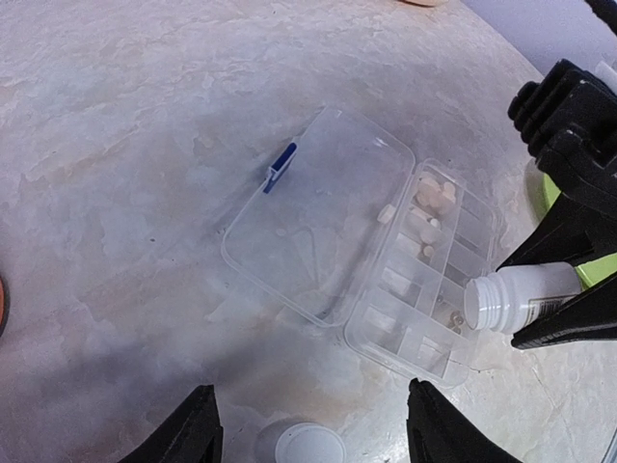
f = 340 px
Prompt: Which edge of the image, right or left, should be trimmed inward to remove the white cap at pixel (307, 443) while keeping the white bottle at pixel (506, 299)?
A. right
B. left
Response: B

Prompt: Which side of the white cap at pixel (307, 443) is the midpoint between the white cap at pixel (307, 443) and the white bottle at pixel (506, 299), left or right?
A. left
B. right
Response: B

